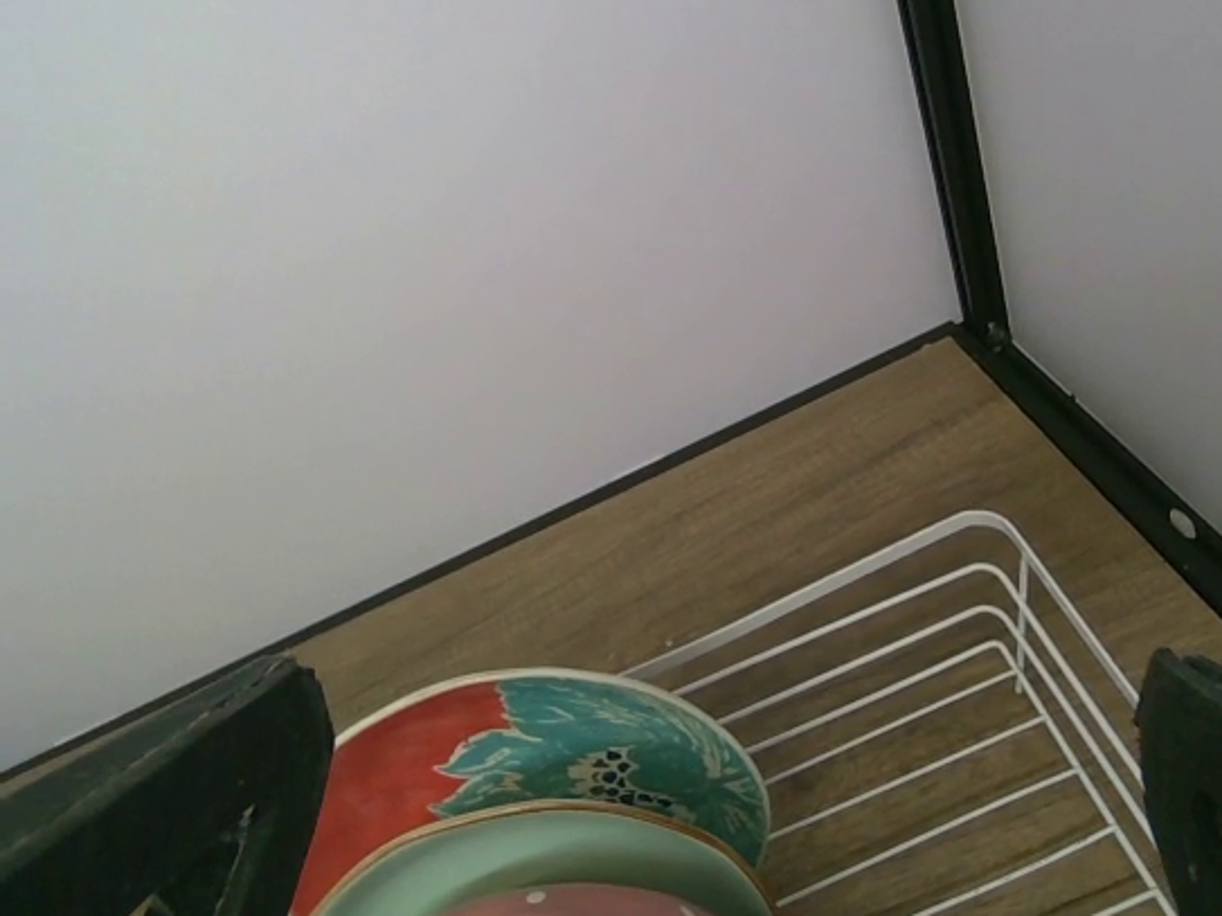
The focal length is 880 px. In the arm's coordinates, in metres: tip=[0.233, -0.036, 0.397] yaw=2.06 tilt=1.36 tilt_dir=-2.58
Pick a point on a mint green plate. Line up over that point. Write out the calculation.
Mint green plate: at (457, 860)
Going straight down, the gripper lands: below the image
Offset right in the image: about -0.175 m
Offset up in the image: about 0.094 m
Image right, in the arm's axes = (cos(yaw), sin(yaw)) = (cos(2.06), sin(2.06)) = (-0.470, 0.883)
Image up, in the arm's axes = (-sin(yaw), cos(yaw)) = (-0.883, -0.470)
Move = offset right * image right + offset up * image up = -0.175 * (-0.470, 0.883) + 0.094 * (-0.883, -0.470) = (-0.001, -0.199) m
Target = tip + move = (0.233, -0.036) + (-0.001, -0.199) = (0.232, -0.235) m
Length of the move = sqrt((-0.001)^2 + (-0.199)^2) = 0.199 m
Lined up before the move (within 0.02 m)? 0.199 >= 0.02, so no
